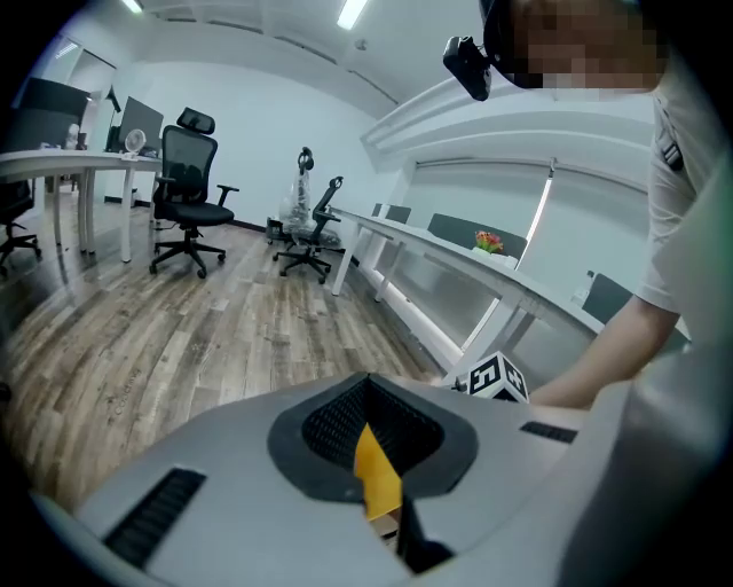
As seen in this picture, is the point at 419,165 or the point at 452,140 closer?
the point at 452,140

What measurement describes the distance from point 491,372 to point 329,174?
3.062 metres

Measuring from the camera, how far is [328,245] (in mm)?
1584

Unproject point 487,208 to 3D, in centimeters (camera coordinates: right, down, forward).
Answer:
(104.6, -70.9, 123.5)

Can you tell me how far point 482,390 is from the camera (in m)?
0.176

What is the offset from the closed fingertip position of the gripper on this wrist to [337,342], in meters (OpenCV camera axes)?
(-0.183, 0.265, 0.919)

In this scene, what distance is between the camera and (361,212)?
2.910 meters

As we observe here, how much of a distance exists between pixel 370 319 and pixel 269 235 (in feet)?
6.643

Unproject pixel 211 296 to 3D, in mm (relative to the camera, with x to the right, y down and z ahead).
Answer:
(-962, 38, 871)

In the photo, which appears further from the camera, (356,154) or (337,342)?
(356,154)

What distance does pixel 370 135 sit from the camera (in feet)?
7.298

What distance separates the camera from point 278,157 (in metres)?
2.045

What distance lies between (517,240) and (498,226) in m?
0.471

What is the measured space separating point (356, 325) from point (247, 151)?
2863 mm

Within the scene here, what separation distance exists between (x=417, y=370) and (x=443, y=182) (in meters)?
1.940

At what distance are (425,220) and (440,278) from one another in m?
0.729

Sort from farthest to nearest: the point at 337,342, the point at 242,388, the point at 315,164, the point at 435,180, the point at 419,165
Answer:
the point at 315,164 > the point at 419,165 > the point at 435,180 > the point at 337,342 > the point at 242,388

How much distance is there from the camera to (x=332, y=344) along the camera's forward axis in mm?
991

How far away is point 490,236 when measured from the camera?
81.1 centimetres

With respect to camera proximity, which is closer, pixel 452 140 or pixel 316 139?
pixel 452 140

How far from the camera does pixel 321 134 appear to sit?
2.087 meters

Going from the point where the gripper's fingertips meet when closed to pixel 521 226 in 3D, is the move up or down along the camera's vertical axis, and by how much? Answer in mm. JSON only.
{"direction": "up", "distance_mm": 524}

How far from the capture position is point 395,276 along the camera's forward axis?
7.298 ft

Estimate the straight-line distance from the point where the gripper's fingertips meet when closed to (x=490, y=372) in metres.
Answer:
0.186

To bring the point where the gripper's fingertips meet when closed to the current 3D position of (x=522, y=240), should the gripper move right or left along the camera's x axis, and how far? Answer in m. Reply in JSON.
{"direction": "right", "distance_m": 0.865}

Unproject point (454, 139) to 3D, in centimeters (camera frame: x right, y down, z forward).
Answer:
(93.0, -159.3, 136.6)

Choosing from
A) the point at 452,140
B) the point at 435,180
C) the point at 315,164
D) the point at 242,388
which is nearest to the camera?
the point at 242,388
